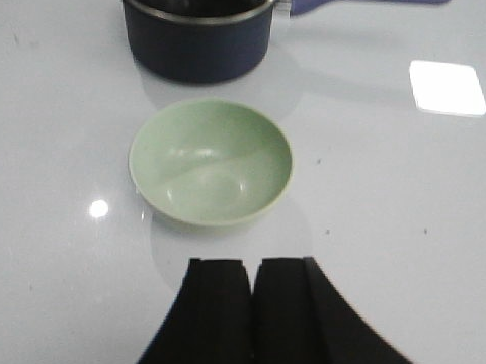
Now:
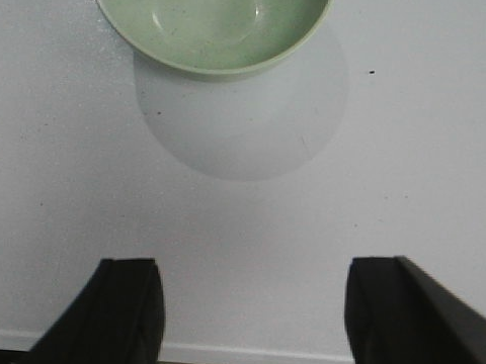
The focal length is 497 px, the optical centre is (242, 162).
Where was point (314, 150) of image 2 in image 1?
hidden
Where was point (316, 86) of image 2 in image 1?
[286, 241]
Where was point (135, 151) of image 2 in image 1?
[149, 289]
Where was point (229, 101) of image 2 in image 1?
[222, 252]
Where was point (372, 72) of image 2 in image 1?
[328, 231]
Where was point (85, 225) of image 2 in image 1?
[107, 348]
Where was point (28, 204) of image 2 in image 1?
[63, 331]
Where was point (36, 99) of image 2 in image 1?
[78, 252]
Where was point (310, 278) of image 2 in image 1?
out of view
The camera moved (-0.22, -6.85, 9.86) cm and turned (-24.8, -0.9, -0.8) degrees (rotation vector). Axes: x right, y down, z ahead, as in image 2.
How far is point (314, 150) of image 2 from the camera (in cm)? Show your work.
Match in image 1: hidden, so can't triangulate
Depth by eye ≈ 31.1 cm
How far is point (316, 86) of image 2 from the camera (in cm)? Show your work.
Match in image 1: (286, 241)
Lens distortion: small
With the camera's turn undone = (286, 241) rotated by (24.8, 0.9, 0.8) degrees = (296, 22)
Parallax in y = 22 - 86 = -64 px
Pixels from centre = 22 - 162 = -140 px
Depth = (focal length · move down - pixels from centre · move ahead) / parallax = (497 · (-6.85) - (-140) · 9.86) / (-64) = (-3404.45 - (-1380.4)) / (-64) = -2024.05 / (-64) = 31.6 cm
